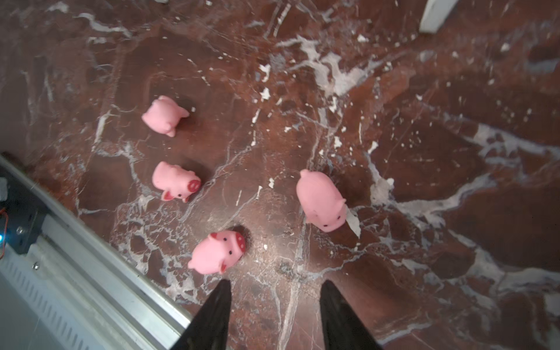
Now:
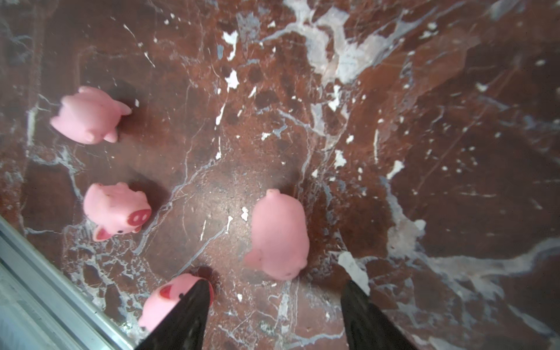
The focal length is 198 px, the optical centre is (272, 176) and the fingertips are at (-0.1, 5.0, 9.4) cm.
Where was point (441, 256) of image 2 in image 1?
[405, 201]
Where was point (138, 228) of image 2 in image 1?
[187, 199]
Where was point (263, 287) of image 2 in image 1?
[284, 236]
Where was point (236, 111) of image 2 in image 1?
[267, 113]
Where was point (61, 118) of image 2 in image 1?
[150, 113]
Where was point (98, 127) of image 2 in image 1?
[173, 121]
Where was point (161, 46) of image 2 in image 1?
[215, 72]
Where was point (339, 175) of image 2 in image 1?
[337, 152]
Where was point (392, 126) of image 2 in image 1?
[369, 121]
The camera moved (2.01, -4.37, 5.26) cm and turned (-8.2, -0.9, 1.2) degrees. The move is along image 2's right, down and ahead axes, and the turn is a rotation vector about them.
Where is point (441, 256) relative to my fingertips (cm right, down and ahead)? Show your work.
Match in image 1: (405, 201)
Lens distortion: small
Corrected for the turn = (405, 201) rotated by (8.2, 0.9, -1.2) degrees = (409, 170)
Disparity in y = 170 - 256 = -86 px
Pixels from centre = 170 - 176 = -6 px
Depth = (focal length · move down - pixels from centre · move ahead) / disparity = (198 · (-4.37) - (-6) · 5.26) / (-86) = (-865.26 - (-31.56)) / (-86) = -833.7 / (-86) = 9.7 cm
Right of the camera ≈ 8.3 cm
Down from the camera ≈ 3.7 cm
Offset = (right, down, depth) - fingertips = (8.3, 3.7, 9.7) - (-0.1, 5.0, 9.4) = (8.4, -1.3, 0.3) cm
Between the fingers? no
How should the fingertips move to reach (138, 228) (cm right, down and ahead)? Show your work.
Match in image 1: (187, 199)
Lens distortion: small
Corrected for the turn = (187, 199) rotated by (8.2, 0.9, -1.2) degrees = (191, 172)
Disparity in y = 172 - 228 = -56 px
Pixels from centre = 172 - 176 = -4 px
Depth = (focal length · move down - pixels from centre · move ahead) / disparity = (198 · (-4.37) - (-4) · 5.26) / (-56) = (-865.26 - (-21.04)) / (-56) = -844.22 / (-56) = 15.1 cm
Right of the camera ≈ -10.2 cm
Down from the camera ≈ 3.8 cm
Offset = (right, down, depth) - fingertips = (-10.2, 3.8, 15.1) - (-0.1, 5.0, 9.4) = (-10.1, -1.2, 5.7) cm
Between the fingers? no
